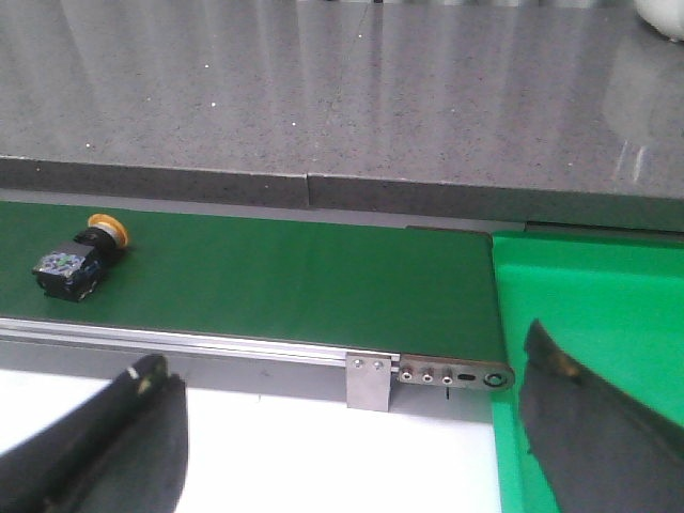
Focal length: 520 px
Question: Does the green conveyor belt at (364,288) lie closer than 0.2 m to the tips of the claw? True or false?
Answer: false

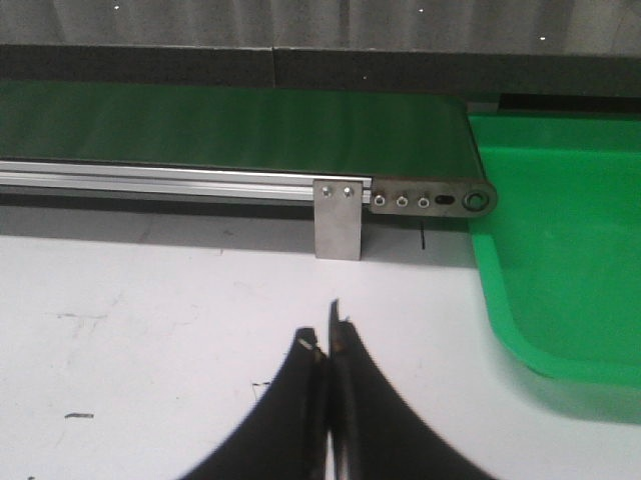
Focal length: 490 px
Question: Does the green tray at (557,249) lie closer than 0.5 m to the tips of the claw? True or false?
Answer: true

